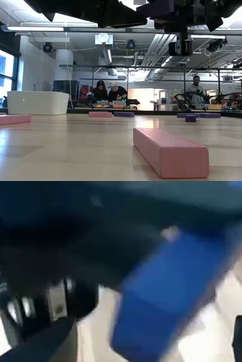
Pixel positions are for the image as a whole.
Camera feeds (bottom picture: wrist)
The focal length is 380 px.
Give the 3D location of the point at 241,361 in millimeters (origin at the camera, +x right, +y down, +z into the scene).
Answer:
(32, 24, 98)

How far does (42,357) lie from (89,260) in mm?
58

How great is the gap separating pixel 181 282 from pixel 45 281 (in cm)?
7.4

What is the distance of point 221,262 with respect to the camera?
3.48 inches

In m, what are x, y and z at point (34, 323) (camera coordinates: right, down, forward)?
(-0.039, 0.023, 0.170)

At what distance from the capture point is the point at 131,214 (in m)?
0.101

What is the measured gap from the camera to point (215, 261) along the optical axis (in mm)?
88

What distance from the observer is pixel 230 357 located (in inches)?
13.39

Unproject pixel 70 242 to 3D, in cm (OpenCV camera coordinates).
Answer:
(-1.8, -1.0, 13.6)

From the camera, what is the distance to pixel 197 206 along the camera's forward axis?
0.294ft

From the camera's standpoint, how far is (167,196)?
93 millimetres

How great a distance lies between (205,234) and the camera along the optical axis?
0.092 meters

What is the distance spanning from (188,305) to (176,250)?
0.015 meters

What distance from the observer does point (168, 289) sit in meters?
0.084

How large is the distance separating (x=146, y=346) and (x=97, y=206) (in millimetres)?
42

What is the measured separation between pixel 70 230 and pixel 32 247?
0.015 meters

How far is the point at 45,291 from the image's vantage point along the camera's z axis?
150 millimetres
